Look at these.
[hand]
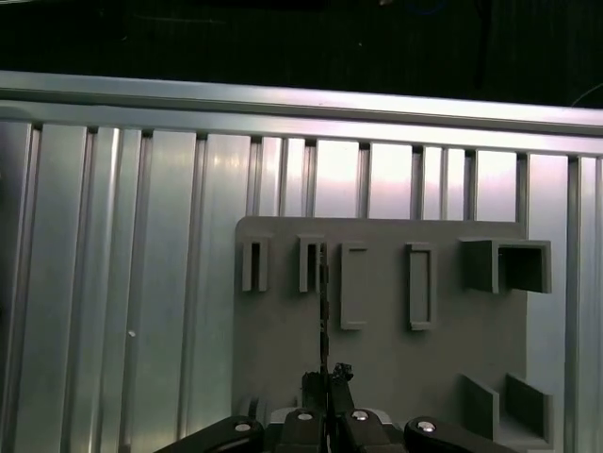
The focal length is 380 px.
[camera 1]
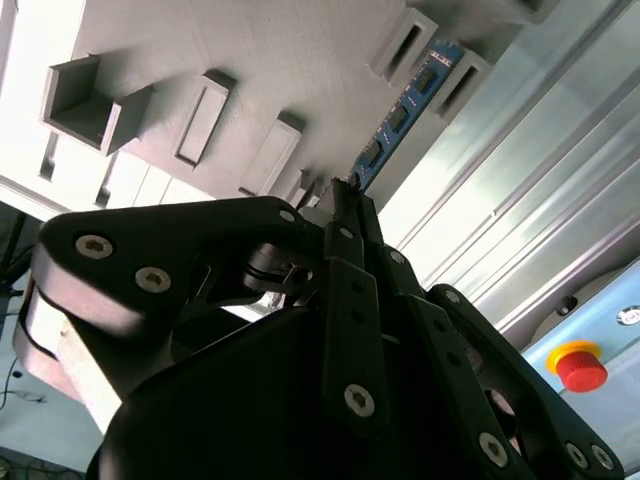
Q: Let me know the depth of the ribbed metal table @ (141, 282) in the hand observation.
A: 26.2 centimeters.
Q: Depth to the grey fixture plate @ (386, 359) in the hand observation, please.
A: 26.0 centimeters.
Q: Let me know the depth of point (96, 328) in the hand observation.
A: 26.0 centimeters.
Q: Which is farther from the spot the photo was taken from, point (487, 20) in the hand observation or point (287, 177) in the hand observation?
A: Point (487, 20) in the hand observation.
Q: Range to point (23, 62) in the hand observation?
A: 104.5 centimeters.
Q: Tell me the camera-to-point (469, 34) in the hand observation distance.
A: 111.1 centimeters.
